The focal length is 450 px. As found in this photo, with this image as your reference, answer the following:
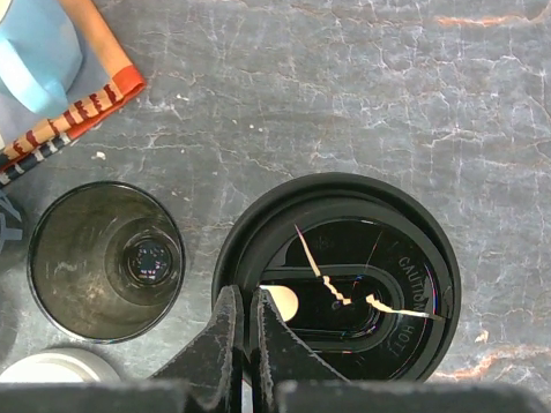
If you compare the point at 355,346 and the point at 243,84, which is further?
the point at 243,84

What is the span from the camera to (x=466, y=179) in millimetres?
344

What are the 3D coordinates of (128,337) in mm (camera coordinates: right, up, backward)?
(-79, -70, -236)

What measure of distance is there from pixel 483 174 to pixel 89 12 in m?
0.322

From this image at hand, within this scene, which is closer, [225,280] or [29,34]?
[225,280]

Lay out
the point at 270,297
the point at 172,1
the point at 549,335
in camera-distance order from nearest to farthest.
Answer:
the point at 270,297, the point at 549,335, the point at 172,1

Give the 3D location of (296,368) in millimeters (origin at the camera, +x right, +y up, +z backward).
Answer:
(4, -30, -82)

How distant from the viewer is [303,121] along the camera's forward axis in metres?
0.348

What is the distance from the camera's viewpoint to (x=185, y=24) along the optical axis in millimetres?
356

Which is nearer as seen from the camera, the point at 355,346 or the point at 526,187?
the point at 355,346

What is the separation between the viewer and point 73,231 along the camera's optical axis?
27.4 centimetres

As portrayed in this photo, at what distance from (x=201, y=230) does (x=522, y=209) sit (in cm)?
23.9

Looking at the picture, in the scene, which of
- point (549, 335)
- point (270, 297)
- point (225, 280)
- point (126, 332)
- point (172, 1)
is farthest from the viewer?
point (172, 1)

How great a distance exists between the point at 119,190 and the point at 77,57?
0.463ft

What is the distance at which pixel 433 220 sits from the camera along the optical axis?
6.18 inches

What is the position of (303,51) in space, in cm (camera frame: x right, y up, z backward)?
(2.1, 11.9, -35.4)

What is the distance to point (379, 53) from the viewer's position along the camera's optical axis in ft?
1.164

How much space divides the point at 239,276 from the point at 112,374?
0.730ft

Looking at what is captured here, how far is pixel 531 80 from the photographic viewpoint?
353 mm

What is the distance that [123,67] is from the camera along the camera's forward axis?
33.9cm

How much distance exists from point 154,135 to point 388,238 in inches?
9.62

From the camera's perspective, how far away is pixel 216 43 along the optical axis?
1.164 feet

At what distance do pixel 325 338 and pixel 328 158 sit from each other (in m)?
0.212
